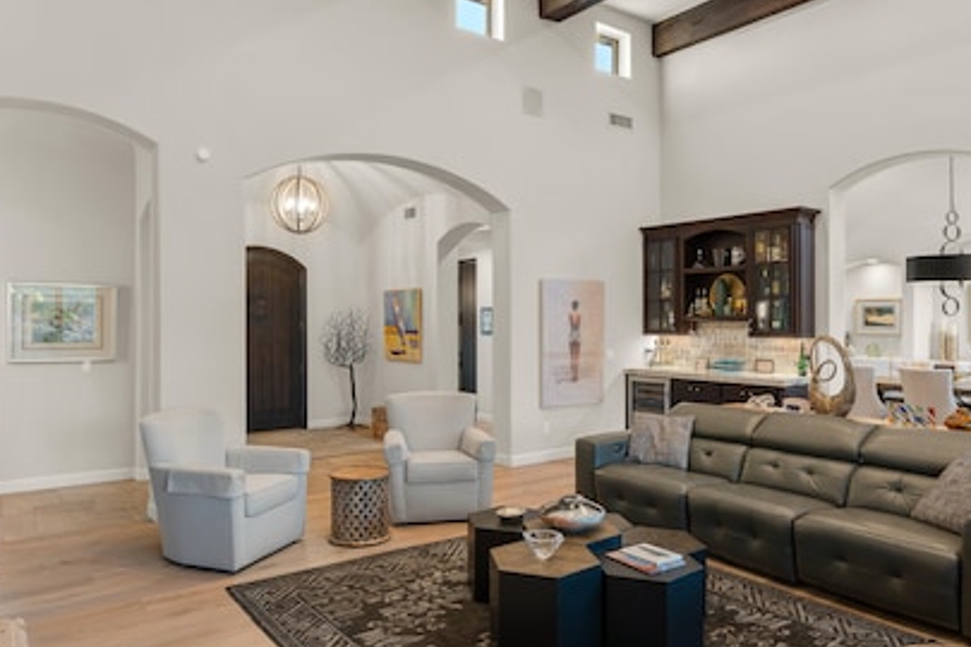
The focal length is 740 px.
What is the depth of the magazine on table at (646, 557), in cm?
321.5
